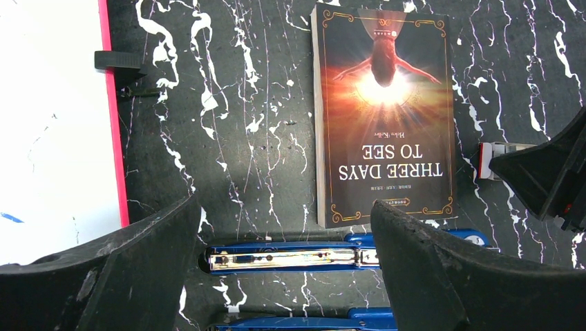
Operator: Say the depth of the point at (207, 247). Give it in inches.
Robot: Approximately 10.2 inches.
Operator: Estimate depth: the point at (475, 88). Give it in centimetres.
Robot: Approximately 31.6 centimetres.
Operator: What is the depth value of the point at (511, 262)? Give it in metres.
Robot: Approximately 0.073 metres.
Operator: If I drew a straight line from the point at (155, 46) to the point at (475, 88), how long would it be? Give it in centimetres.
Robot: Approximately 32.7 centimetres.
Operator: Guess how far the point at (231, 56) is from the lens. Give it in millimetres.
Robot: Approximately 285 millimetres.
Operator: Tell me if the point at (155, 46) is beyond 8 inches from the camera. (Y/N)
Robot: Y.
